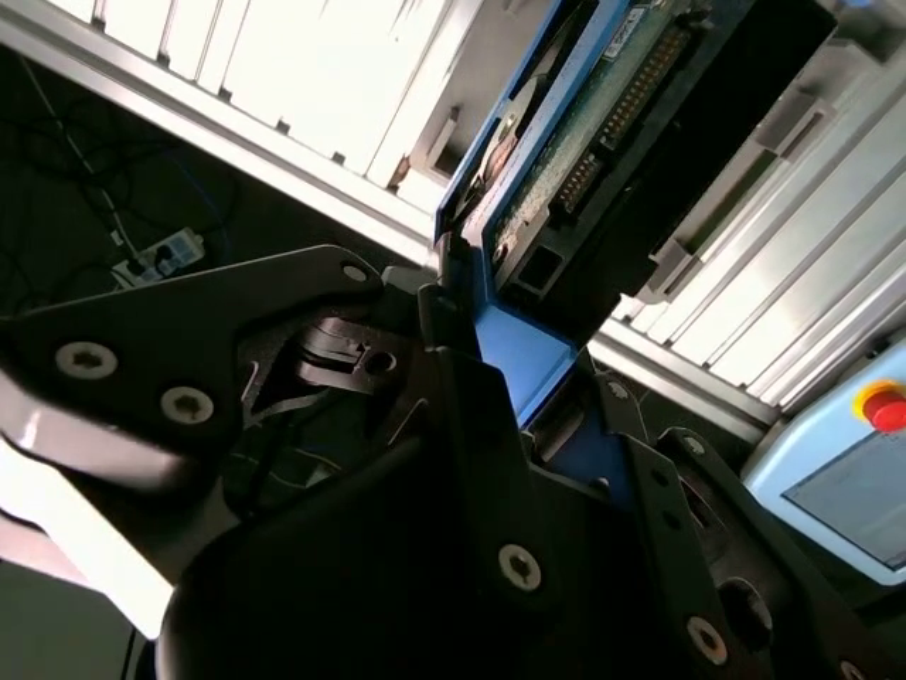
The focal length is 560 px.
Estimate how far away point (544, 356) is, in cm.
12.9
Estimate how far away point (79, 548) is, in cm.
6.9
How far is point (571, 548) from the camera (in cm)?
8.1
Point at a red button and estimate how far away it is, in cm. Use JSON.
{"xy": [885, 407], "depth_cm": 39.1}
